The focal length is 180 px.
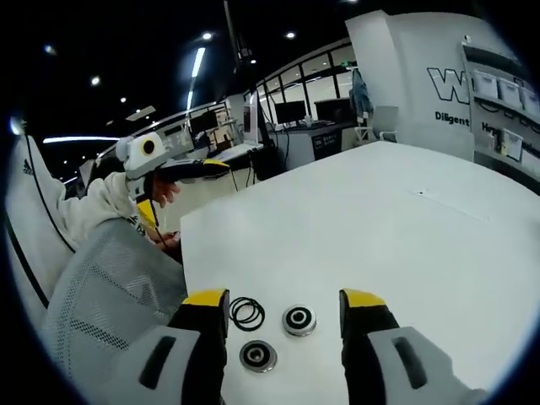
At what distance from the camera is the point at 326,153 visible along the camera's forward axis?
227.5 cm

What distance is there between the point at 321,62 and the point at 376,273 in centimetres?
431.9

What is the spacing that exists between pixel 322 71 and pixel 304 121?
171.3 centimetres

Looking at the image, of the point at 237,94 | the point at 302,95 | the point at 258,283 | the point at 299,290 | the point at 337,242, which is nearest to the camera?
the point at 299,290

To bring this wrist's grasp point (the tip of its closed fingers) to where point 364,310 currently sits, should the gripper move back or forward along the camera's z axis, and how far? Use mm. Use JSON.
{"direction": "back", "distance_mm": 48}

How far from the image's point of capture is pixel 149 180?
9.66 inches

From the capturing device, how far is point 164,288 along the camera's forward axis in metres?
0.251

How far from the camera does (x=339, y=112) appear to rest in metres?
2.246

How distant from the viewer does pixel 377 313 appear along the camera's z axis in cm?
7.2

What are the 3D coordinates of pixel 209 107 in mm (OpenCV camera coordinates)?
(-2286, -3331, 4985)

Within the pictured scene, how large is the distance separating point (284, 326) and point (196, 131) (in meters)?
3.950

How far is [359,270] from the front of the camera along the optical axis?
0.807ft

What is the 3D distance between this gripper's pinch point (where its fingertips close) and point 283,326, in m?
0.115

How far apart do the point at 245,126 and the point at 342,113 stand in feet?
6.464

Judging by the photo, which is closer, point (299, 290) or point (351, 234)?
point (299, 290)

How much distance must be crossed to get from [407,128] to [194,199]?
3401 mm

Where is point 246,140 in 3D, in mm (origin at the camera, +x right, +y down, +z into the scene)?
(-165, -353, 887)

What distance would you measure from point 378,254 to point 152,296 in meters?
0.381

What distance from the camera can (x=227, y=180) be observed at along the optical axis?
3.355 m

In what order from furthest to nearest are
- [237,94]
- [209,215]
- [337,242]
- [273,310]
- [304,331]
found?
[237,94] → [209,215] → [337,242] → [273,310] → [304,331]

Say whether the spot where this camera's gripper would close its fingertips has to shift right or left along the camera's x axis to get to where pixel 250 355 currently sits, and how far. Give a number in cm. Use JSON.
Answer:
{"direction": "left", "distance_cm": 3.6}

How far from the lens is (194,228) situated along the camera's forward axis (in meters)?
0.472

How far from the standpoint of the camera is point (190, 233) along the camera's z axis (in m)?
0.451

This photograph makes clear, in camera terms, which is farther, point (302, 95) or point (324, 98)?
point (302, 95)

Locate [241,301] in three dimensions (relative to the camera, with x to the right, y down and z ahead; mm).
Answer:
(-56, 144, 242)

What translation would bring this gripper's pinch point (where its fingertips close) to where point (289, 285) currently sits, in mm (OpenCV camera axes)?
(14, 57, 128)

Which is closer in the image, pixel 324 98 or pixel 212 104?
pixel 324 98
